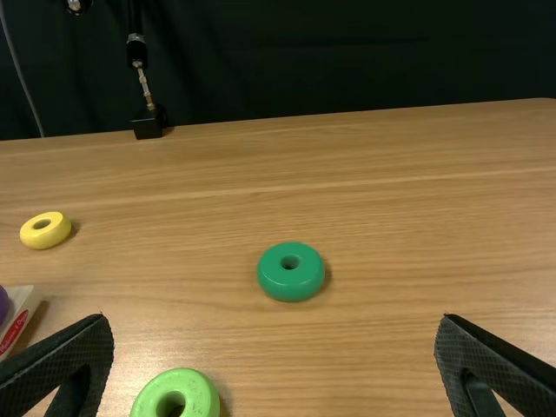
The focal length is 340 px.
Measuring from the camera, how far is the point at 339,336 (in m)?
0.248

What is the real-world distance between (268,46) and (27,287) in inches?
22.01

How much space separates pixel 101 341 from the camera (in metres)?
0.091

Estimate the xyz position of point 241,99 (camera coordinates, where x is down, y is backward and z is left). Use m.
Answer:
(-0.231, -0.704, 0.064)

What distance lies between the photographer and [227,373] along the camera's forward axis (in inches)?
9.19

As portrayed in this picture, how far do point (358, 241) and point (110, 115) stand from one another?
624mm

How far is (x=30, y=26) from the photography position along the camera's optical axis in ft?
2.061

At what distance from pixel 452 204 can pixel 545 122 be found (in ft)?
0.926

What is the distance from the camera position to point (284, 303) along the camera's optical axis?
277mm

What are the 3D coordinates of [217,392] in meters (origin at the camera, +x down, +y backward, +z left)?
(0.122, -0.223, 0.037)

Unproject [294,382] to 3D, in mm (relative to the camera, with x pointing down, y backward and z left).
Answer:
(116, -224, -15)

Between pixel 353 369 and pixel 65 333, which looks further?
pixel 353 369

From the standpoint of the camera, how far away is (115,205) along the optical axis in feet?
1.378

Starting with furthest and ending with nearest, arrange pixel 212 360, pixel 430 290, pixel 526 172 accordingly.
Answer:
pixel 526 172 > pixel 430 290 > pixel 212 360

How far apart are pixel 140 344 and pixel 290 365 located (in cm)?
11.7

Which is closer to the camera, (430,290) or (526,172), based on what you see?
(430,290)

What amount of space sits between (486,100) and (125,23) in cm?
70.9

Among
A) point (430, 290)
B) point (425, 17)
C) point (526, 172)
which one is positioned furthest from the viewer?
point (425, 17)

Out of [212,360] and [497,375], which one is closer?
[497,375]

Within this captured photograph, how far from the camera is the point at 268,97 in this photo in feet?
2.291

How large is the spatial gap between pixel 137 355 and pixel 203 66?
581 mm

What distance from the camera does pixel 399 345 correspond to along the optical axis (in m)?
0.238

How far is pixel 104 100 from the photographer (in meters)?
0.699
